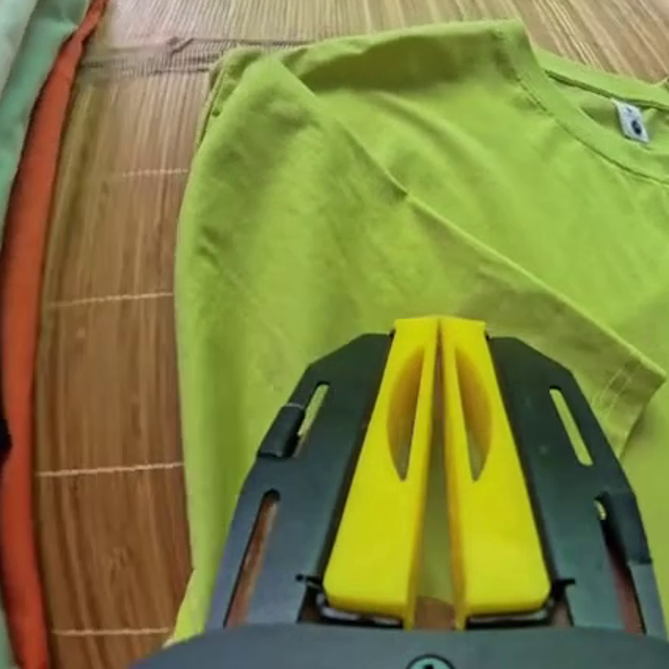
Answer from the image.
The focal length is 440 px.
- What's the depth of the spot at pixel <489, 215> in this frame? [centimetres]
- 20.7 cm
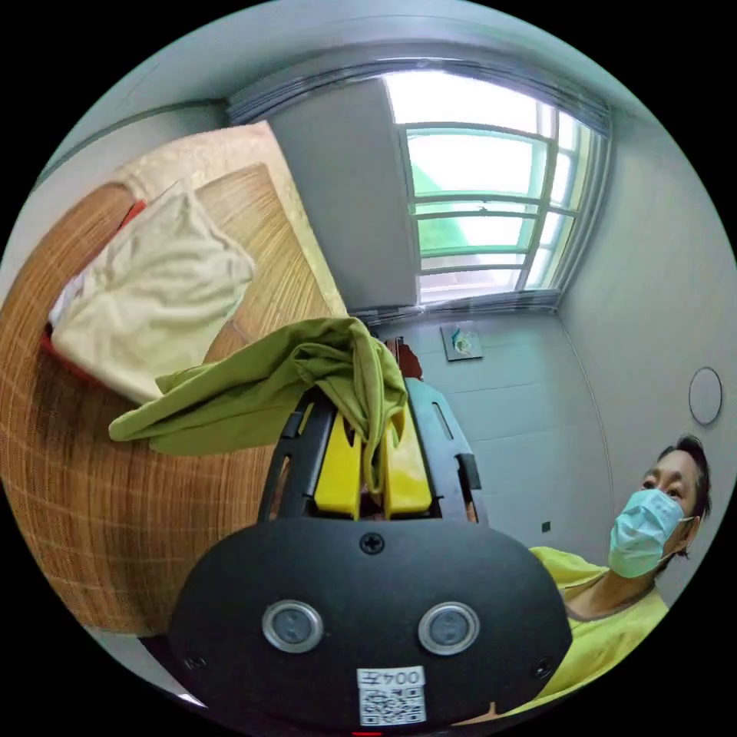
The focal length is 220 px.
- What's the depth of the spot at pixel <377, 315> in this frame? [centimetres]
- 279.7 cm
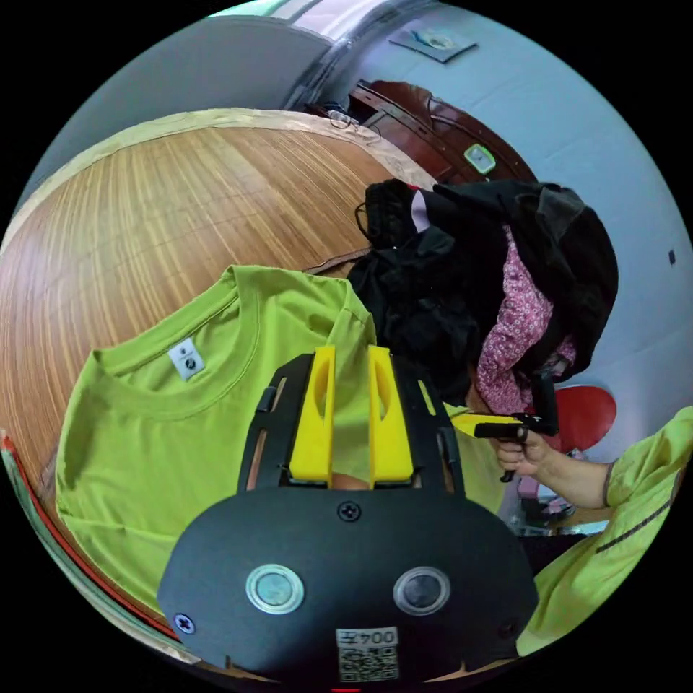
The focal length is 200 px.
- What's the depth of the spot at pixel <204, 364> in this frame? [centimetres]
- 18.8 cm
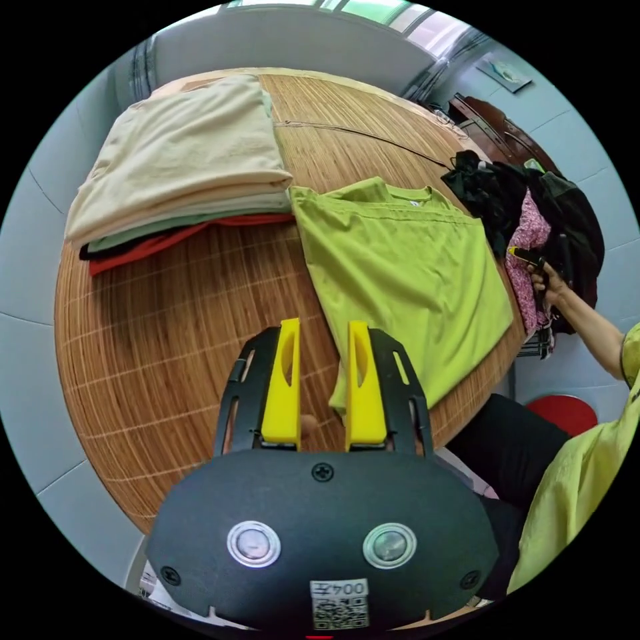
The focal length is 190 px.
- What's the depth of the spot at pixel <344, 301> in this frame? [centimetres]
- 25.5 cm
